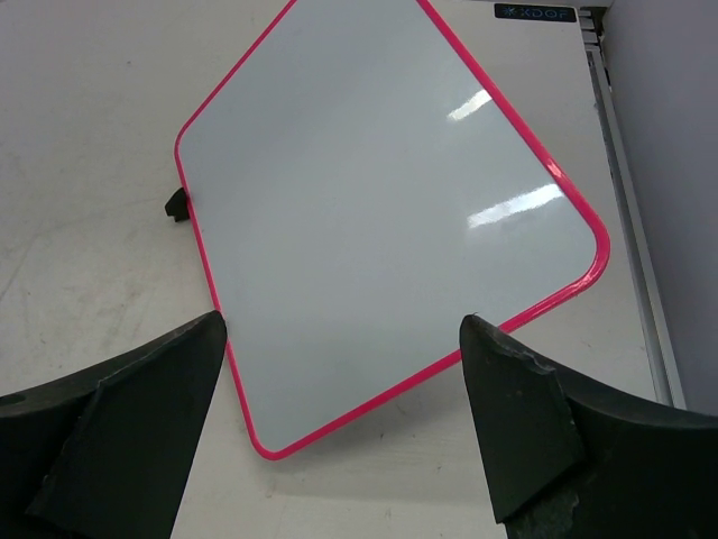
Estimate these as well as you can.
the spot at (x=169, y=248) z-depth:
0.440 metres.
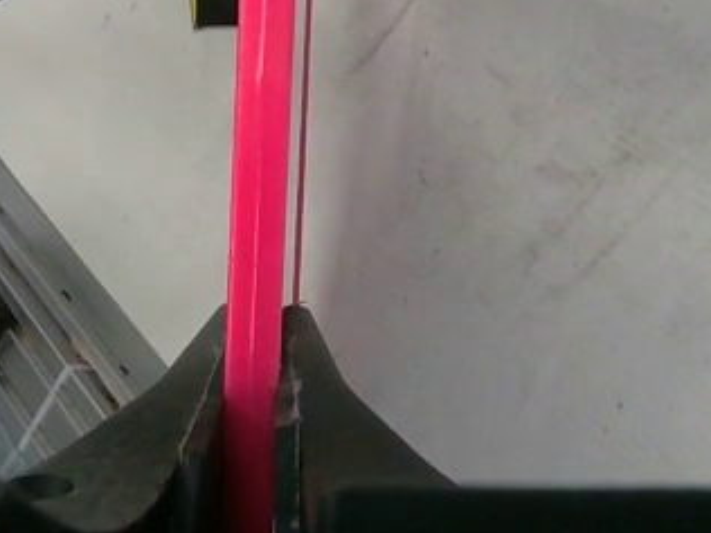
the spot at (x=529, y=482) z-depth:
0.341 metres.
